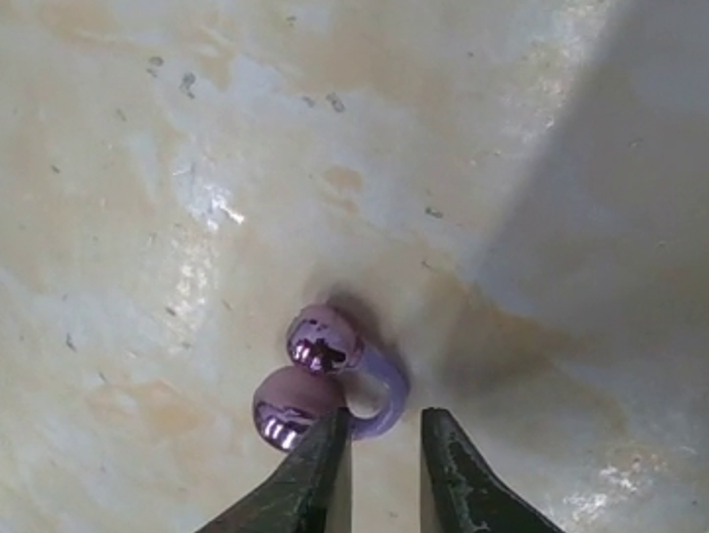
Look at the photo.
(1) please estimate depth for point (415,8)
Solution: 11.6 centimeters.
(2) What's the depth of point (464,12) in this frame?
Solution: 11.2 centimeters.
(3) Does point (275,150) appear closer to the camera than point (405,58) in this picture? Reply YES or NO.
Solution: NO.
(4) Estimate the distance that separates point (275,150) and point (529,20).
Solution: 5.0 centimeters.
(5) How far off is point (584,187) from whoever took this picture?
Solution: 11.6 centimeters.
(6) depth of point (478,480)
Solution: 10.5 centimeters.
